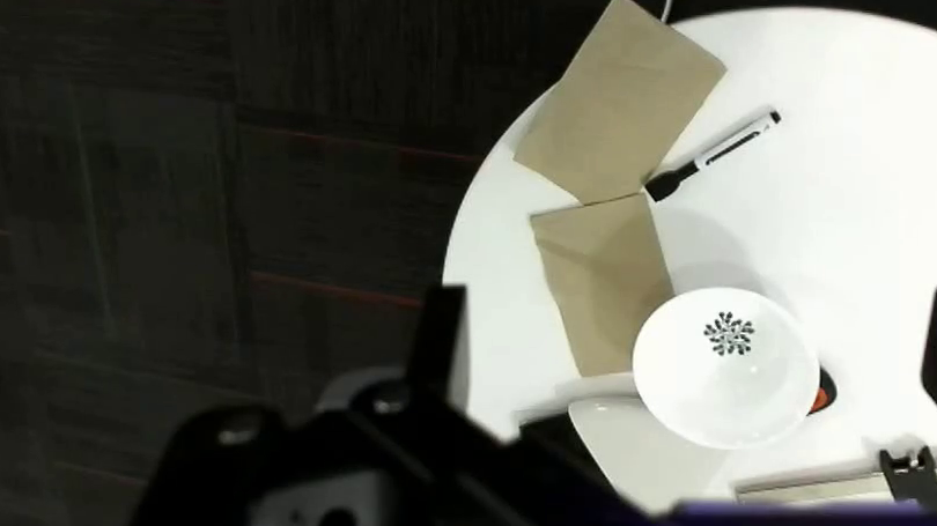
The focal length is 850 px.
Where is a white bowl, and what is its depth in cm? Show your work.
Location: (727, 372)
Edges: (633, 368), (818, 368)
Apparent size = 818 − 633 = 185 px
Real size ≈ 14.5 cm
Distance = focal length × real size / apparent size = 850 × 14.5 / 185 = 66.6 cm
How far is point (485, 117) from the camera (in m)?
1.421
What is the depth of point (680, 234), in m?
0.719
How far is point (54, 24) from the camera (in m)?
1.564
